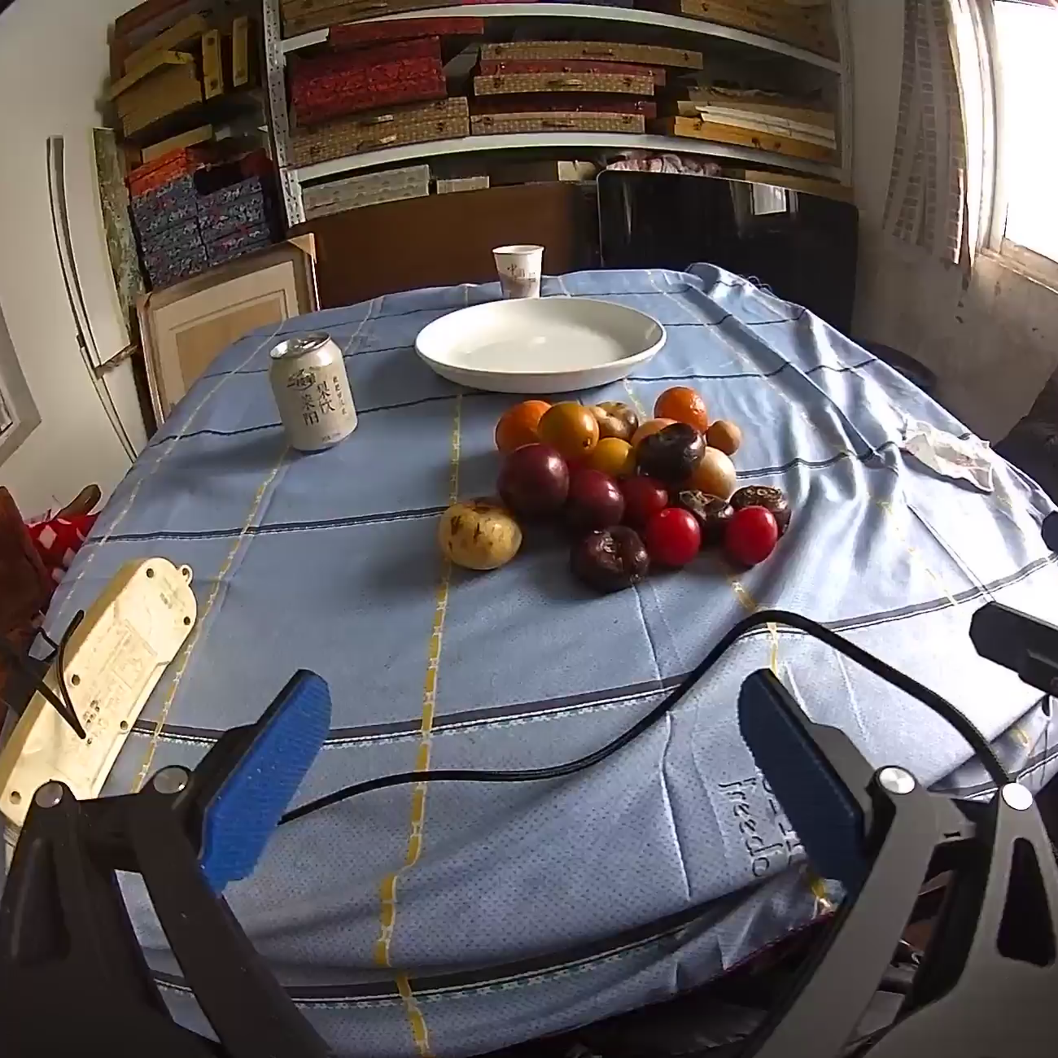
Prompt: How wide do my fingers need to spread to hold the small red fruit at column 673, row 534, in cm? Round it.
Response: 3 cm

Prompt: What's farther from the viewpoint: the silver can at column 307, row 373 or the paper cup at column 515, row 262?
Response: the paper cup

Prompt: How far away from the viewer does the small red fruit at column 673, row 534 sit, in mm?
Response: 260 mm

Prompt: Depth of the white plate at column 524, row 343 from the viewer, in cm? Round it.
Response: 54 cm

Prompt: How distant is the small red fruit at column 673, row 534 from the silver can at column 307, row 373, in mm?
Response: 295 mm

